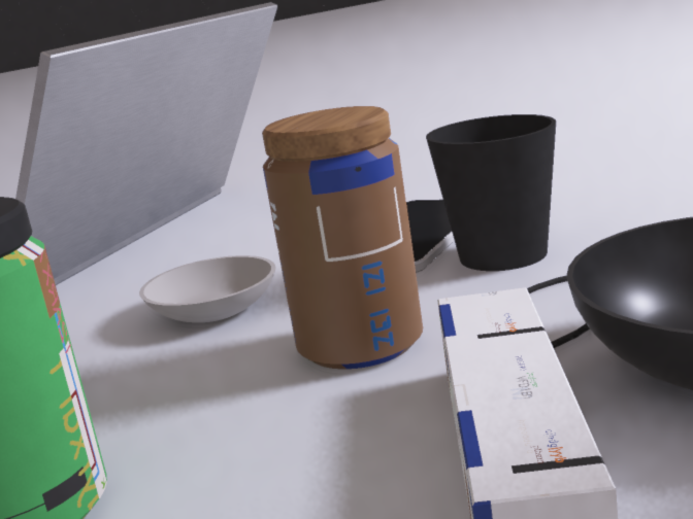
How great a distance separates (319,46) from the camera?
97.08 inches

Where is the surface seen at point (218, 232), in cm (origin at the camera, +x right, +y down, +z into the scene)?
(-11.4, -2.4, 80.1)

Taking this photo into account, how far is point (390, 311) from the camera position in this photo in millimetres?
480

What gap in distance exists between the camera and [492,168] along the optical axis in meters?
0.567

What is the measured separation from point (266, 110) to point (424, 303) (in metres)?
0.956

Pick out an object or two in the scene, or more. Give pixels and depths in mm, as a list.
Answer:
- laptop [135, 131]: 722 mm
- jar [342, 236]: 461 mm
- cup [496, 187]: 573 mm

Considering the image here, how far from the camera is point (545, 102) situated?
116.3cm

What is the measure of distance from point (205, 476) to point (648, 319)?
0.781 ft

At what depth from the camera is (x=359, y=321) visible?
0.476 m

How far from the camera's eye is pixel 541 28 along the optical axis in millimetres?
2055

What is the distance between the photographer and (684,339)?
1.183 ft

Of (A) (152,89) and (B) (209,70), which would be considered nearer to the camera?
(A) (152,89)

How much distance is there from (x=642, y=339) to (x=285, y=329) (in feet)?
0.809

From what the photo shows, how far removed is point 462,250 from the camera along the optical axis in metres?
0.612

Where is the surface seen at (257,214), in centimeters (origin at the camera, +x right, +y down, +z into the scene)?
(-8.3, -4.2, 83.9)

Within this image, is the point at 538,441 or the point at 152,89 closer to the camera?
the point at 538,441

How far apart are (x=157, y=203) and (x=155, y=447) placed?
16.26 inches
